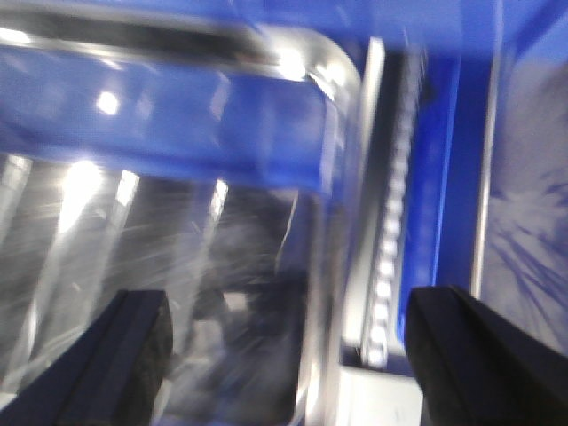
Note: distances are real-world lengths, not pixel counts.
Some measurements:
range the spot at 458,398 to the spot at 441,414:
1.1 cm
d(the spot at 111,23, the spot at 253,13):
7.6 cm
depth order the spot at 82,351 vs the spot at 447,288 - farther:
the spot at 447,288
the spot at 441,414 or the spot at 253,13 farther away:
the spot at 253,13
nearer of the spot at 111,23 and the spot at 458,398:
the spot at 458,398
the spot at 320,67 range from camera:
23.1 cm
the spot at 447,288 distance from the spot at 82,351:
8.5 cm
